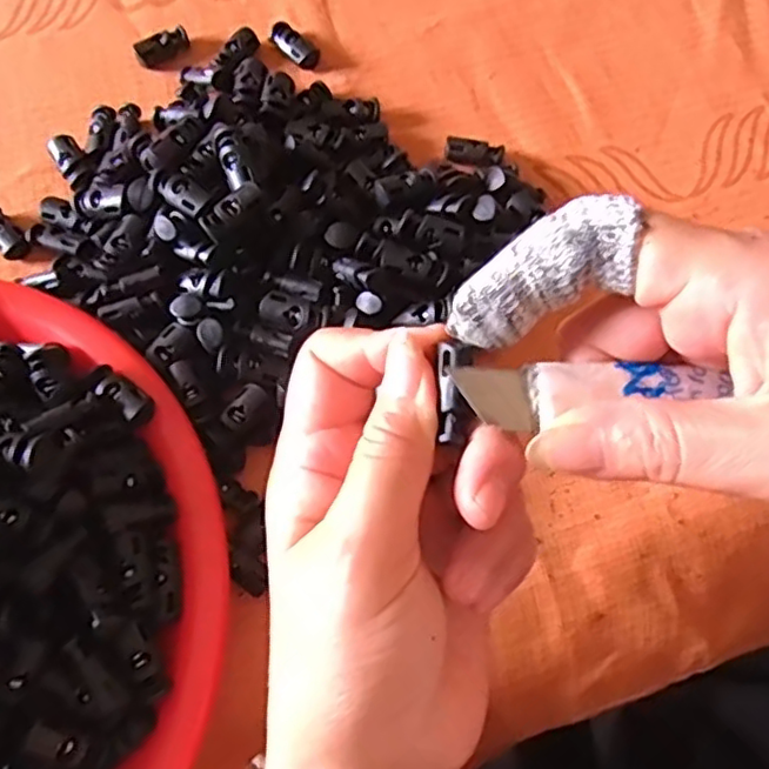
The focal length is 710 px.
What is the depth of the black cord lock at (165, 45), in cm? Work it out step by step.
Opposite edges: (137, 60), (188, 36)
Physical size ≈ 2.8 cm
Apparent size = sqrt((188 - 137)^2 + (60 - 36)^2) = 56 px
Distance from the camera = focal length * physical size / apparent size = 710 * 2.8 / 56 = 35.5 cm
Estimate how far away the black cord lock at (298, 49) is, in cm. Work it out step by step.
Opposite edges: (271, 28), (318, 64)
Physical size ≈ 2.9 cm
Apparent size = sqrt((318 - 271)^2 + (64 - 28)^2) = 59 px
Distance from the camera = focal length * physical size / apparent size = 710 * 2.9 / 59 = 34.9 cm
